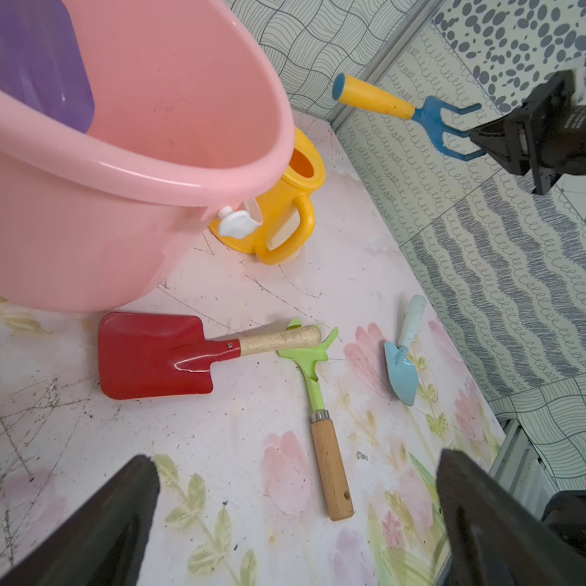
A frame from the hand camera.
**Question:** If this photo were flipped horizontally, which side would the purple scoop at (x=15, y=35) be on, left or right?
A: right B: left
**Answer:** A

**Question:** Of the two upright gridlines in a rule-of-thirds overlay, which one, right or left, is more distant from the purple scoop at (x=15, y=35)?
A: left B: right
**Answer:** B

